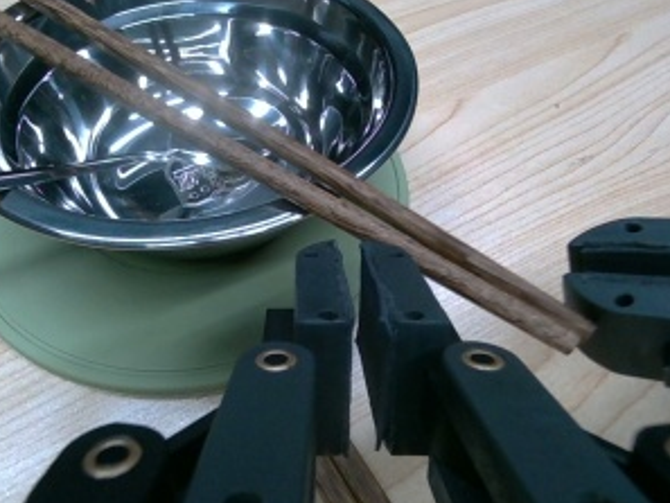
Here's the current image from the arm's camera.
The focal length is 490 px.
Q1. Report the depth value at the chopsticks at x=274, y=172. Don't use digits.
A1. One hundred seven millimetres

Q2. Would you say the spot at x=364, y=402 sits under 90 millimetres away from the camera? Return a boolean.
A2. False

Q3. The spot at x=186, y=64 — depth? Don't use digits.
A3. One hundred eighty-six millimetres

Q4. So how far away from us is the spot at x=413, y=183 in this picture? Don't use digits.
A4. One hundred ninety-four millimetres

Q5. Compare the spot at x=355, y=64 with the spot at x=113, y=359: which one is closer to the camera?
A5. The spot at x=113, y=359

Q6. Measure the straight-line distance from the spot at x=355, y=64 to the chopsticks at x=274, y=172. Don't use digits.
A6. Seventy-eight millimetres

